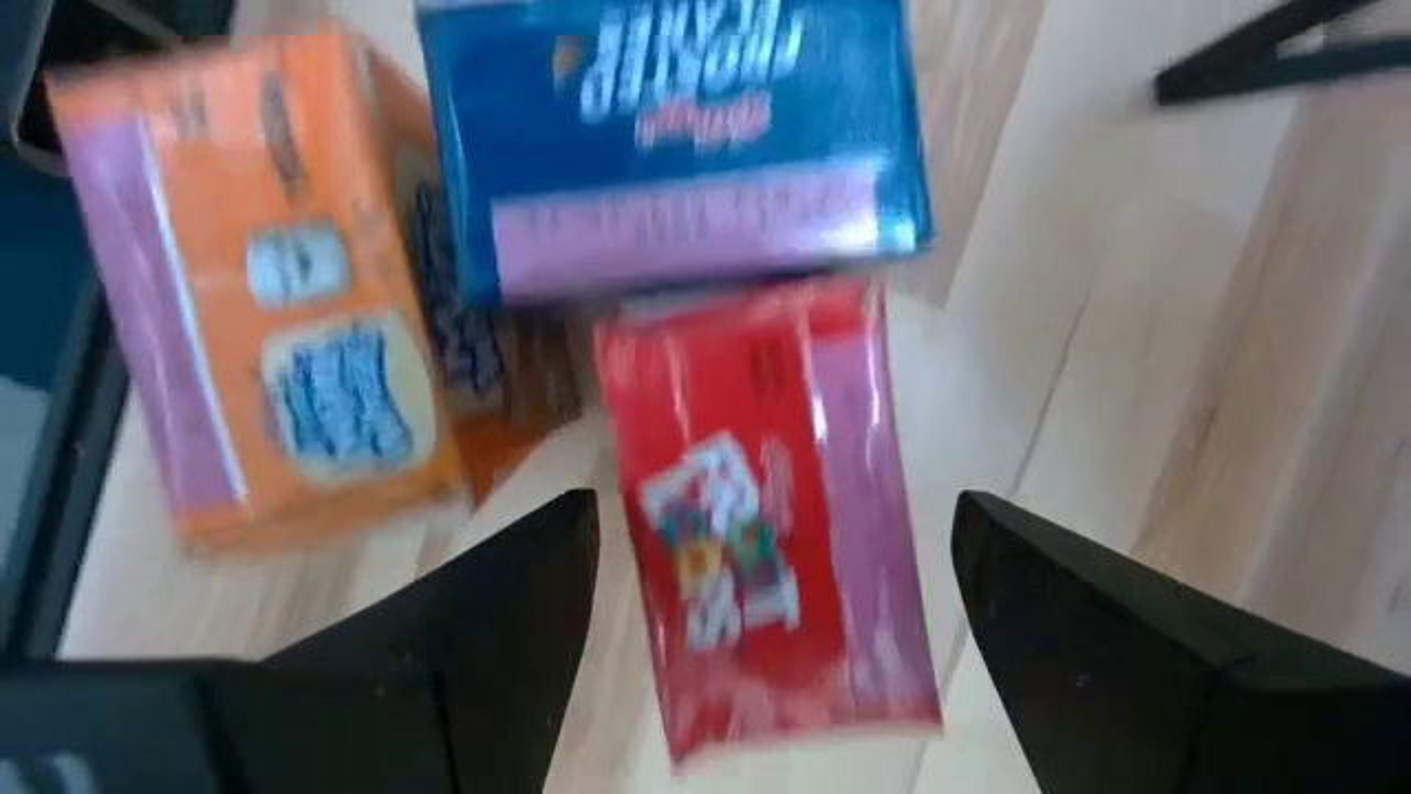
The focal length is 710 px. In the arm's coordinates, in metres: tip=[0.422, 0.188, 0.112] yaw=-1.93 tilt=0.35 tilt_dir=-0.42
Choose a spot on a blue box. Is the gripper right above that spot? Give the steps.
Blue box: at (671, 135)
Where the gripper would land: (777, 522)
Error right in the image ≈ -0.016 m
Error up in the image ≈ 0.055 m
Image right, in the arm's axes = (cos(yaw), sin(yaw)) = (cos(-1.93), sin(-1.93)) = (-0.352, -0.936)
Image up, in the arm's axes = (-sin(yaw), cos(yaw)) = (0.936, -0.352)
Move = error right · image right + error up · image up = -0.016 · (-0.352, -0.936) + 0.055 · (0.936, -0.352) = (0.057, -0.004) m
Goal = tip + move = (0.422, 0.188) + (0.057, -0.004) = (0.479, 0.184) m
Distance to move = √(0.057² + (-0.004)²) = 0.057 m
Lined up (within 0.02 m)? 0.057 ≥ 0.02, so no
